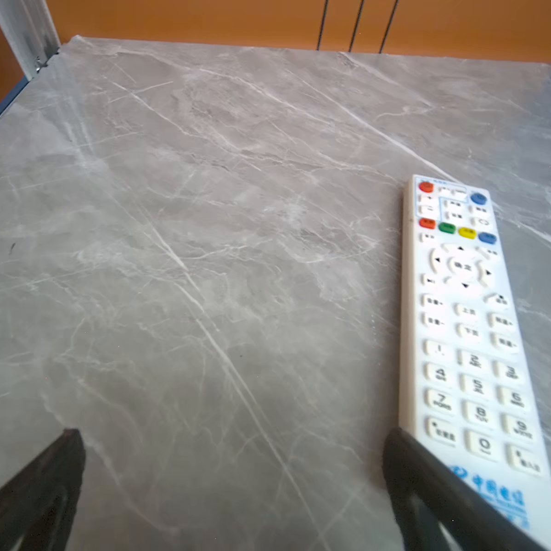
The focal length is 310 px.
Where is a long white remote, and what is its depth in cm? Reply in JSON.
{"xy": [468, 408], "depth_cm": 12.7}
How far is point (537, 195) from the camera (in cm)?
21.8
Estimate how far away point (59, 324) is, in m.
0.165
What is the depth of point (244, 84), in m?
0.300
